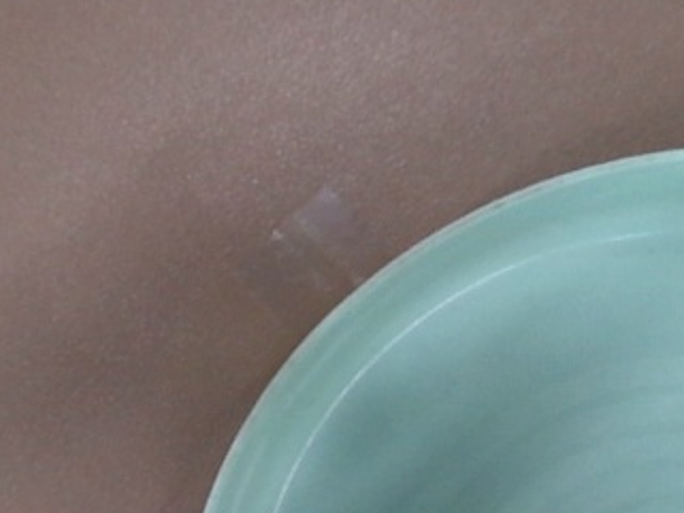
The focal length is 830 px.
<question>So how far away from us is the plate seen at <597, 507> in this picture?
A) 16 centimeters
B) 11 centimeters</question>
<answer>A</answer>
<question>I'm wondering how far the spot at pixel <678, 235> is from the spot at pixel <369, 101>.
A) 12 centimeters
B) 6 centimeters
C) 3 centimeters
D) 2 centimeters</question>
<answer>B</answer>
<question>Compute the depth of the spot at pixel <243, 41> in camera coordinates.
A) 37 centimeters
B) 57 centimeters
C) 23 centimeters
D) 15 centimeters</question>
<answer>D</answer>
<question>How far does the spot at pixel <369, 101> lie from the point of view of this shot?
A) 15 centimeters
B) 10 centimeters</question>
<answer>A</answer>
